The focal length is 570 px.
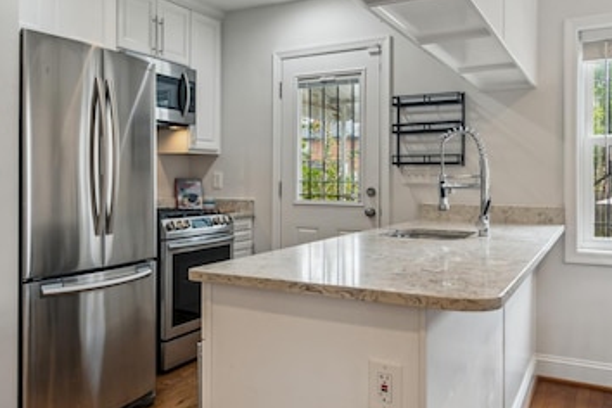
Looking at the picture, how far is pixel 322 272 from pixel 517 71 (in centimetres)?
204

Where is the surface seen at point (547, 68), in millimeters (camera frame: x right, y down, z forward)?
(1410, -811, 3606)

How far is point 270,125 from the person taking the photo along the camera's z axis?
14.1 ft

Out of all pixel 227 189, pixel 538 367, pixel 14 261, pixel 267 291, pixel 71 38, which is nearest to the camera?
pixel 267 291

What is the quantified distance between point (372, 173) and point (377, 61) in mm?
766

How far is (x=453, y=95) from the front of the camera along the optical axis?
373 centimetres

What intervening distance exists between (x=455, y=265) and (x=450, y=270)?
0.39 feet

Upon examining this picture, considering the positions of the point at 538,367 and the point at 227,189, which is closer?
the point at 538,367

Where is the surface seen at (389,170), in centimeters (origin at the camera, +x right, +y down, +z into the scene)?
(55, -23, 394)

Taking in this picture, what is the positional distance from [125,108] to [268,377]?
5.62ft

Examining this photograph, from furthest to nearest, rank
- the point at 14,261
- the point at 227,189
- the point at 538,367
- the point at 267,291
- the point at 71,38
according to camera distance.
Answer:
the point at 227,189, the point at 538,367, the point at 71,38, the point at 14,261, the point at 267,291

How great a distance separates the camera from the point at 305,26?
4.21m

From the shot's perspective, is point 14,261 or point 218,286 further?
point 14,261

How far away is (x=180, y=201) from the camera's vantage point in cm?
435

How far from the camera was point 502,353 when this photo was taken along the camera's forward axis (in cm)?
240

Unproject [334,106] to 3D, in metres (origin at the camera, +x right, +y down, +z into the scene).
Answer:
(0.19, -0.70, 4.13)

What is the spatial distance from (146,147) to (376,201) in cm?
172

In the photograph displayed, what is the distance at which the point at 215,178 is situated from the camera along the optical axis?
4.52 meters

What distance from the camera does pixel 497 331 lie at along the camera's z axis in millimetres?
2261

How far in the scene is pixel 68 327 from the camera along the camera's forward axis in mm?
2408

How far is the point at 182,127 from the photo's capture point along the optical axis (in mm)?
3976

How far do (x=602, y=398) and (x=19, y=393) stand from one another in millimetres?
3066

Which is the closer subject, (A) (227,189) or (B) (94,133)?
(B) (94,133)
